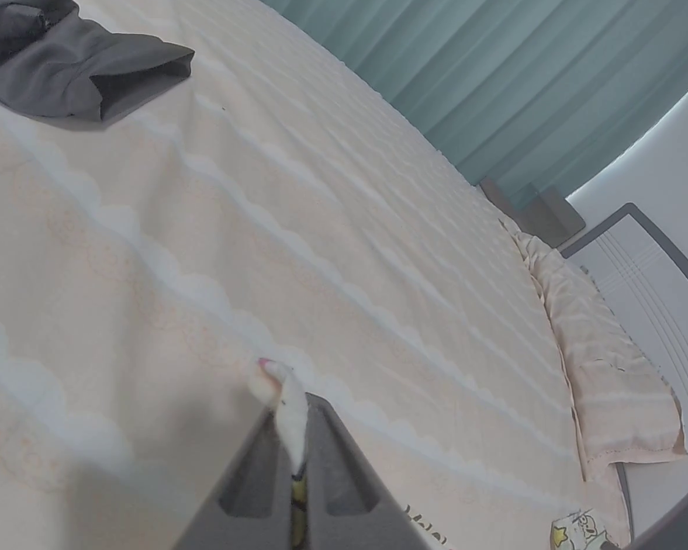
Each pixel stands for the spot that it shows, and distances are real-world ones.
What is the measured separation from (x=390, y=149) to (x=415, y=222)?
0.199 metres

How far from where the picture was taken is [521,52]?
0.935 meters

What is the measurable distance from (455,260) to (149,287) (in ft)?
1.233

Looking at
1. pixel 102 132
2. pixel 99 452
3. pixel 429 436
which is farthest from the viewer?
pixel 429 436

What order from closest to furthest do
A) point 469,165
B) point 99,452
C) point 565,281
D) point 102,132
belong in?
1. point 99,452
2. point 102,132
3. point 565,281
4. point 469,165

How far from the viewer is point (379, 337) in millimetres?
209

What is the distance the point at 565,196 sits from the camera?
132.8 cm

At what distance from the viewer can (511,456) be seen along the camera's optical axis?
0.254m

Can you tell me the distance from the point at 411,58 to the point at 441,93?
18.7 centimetres

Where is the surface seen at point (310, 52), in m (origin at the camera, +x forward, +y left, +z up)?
(0.620, 0.066, 0.540)

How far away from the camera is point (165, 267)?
12.5cm

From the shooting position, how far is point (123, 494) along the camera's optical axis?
2.88 inches

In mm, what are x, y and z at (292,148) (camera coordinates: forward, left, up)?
(267, 47, 119)

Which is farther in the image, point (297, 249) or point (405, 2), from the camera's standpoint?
point (405, 2)

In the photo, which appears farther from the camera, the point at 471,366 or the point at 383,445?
the point at 471,366

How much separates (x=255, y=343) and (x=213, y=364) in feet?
0.081

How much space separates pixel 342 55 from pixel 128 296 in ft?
4.212

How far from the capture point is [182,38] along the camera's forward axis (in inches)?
9.61

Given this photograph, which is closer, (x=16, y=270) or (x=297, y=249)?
(x=16, y=270)

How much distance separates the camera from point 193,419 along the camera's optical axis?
10.4 cm

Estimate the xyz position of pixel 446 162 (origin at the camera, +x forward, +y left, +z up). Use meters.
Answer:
(0.911, -0.332, 0.349)

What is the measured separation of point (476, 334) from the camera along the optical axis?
331mm

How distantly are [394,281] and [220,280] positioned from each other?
0.158 meters
